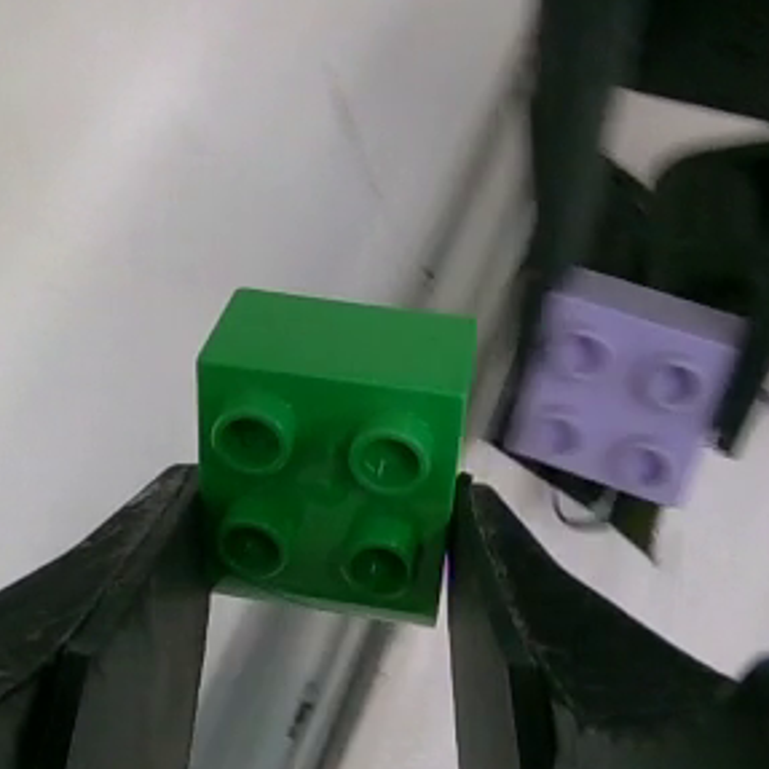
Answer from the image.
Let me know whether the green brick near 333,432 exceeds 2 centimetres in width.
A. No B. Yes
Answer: B
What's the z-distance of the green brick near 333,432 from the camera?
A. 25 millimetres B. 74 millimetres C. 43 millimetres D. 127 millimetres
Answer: D
